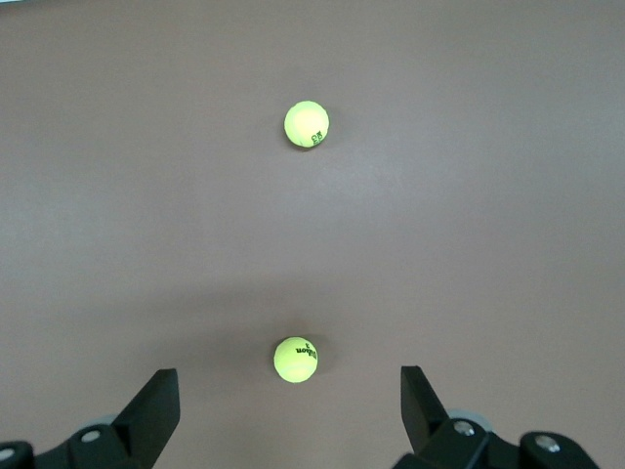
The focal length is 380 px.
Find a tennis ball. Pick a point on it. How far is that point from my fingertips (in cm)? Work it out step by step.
Where the fingertips would meet: at (290, 374), depth ~ 16.4 cm
Tennis ball: at (296, 354), depth ~ 55.9 cm
Forward = object depth - fingertip depth = 55.9 - 16.4 = 39.5 cm
Right of the fingertips ~ -1.7 cm
Down from the fingertips ~ 11.5 cm
Total distance = sqrt(forward**2 + right**2 + down**2) = sqrt(39.5**2 + (-1.7)**2 + 11.5**2) = 41.2 cm
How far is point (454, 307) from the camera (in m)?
0.620
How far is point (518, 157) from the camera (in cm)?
61.3
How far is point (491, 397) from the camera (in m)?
0.625
